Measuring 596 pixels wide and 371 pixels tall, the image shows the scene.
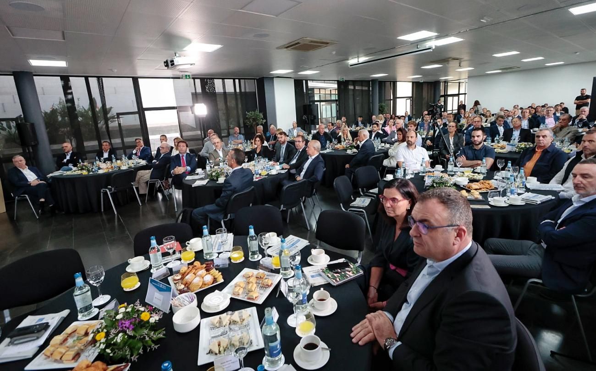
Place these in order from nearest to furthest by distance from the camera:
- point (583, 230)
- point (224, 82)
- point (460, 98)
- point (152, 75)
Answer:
point (583, 230)
point (152, 75)
point (224, 82)
point (460, 98)

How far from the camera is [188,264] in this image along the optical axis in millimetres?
2182

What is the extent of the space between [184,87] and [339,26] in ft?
26.8

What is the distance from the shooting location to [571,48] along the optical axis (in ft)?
33.2

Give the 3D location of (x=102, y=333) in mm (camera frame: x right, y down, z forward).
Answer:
(-936, 707, 1348)

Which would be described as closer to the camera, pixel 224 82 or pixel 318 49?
pixel 318 49

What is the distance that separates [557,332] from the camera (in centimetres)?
243

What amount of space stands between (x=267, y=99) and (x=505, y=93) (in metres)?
15.2

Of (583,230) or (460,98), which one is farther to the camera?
(460,98)

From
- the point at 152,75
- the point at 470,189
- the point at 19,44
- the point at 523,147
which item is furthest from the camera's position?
the point at 152,75

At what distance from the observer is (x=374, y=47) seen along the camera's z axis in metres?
7.81

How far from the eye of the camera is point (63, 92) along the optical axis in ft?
29.6

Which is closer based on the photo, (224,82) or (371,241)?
(371,241)

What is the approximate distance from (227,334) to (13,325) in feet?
4.35

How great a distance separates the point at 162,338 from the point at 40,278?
148cm

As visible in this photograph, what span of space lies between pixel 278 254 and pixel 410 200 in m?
1.12

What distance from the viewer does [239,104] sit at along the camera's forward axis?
13.0 meters

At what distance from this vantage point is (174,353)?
1.34 metres

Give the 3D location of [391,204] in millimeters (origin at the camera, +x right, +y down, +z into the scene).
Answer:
(736, 149, 2205)

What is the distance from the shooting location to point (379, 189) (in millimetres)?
4301

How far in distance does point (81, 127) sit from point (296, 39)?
26.3 ft

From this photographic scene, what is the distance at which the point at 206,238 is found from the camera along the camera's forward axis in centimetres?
231

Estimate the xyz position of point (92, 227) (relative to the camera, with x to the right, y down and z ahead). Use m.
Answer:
(-4.17, 0.84, 5.69)
